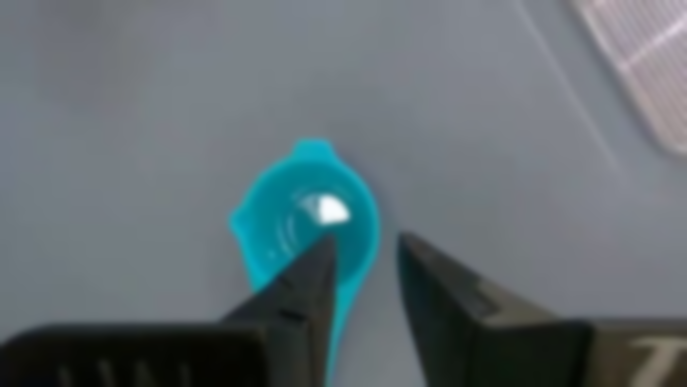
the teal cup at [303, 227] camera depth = 18.7 cm
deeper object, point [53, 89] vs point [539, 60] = Point [53, 89]
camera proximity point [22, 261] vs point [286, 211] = Point [286, 211]
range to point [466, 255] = 19.6 cm
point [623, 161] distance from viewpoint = 18.2 cm
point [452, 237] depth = 19.7 cm
